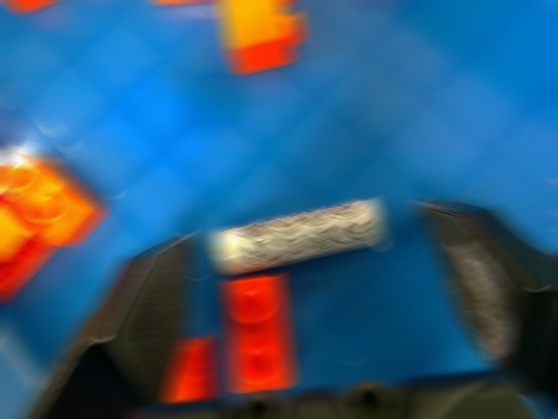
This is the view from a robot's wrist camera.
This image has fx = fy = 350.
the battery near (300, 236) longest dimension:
1.9 in
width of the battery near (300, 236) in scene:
0.5 in
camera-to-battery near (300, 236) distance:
4.0 in
